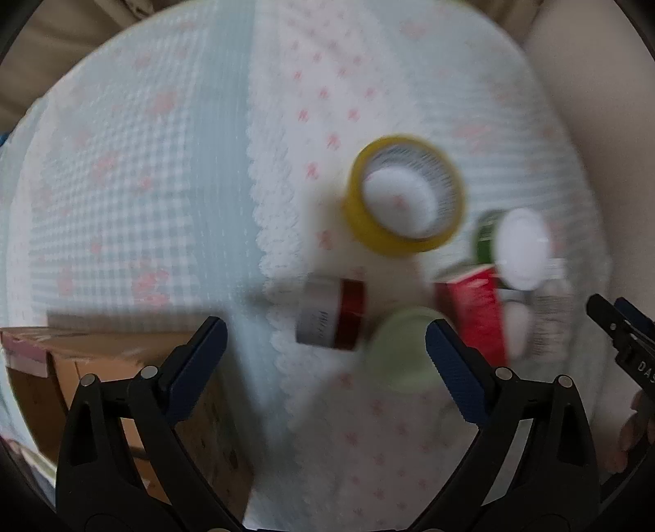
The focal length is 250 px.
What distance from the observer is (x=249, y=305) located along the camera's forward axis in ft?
0.610

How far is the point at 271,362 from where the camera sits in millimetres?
180

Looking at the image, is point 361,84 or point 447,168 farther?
point 361,84

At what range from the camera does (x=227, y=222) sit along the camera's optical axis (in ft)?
0.634

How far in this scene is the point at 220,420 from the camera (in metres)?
0.158

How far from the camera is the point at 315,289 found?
156mm

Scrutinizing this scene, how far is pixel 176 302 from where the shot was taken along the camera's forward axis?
0.182 metres

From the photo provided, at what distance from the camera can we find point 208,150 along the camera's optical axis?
200mm

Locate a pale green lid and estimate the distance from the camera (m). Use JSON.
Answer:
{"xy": [403, 354], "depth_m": 0.157}

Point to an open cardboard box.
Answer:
(102,368)

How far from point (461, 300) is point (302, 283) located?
0.393 feet

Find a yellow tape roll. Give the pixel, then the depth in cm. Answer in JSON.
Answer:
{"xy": [405, 197], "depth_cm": 20.3}

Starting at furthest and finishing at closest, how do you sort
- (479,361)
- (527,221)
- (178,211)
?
(178,211) > (527,221) > (479,361)

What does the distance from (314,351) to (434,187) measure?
0.169 m

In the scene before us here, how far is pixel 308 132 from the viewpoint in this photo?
0.206m

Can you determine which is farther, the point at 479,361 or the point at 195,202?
the point at 195,202

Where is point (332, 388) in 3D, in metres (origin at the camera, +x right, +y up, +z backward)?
(0.004, -0.107, -0.179)

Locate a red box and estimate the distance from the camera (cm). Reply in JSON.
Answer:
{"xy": [477, 315], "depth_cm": 15.7}

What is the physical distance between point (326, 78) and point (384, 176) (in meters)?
0.126

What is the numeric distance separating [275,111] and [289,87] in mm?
34

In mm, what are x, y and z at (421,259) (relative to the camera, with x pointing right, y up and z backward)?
(77, -5, -197)
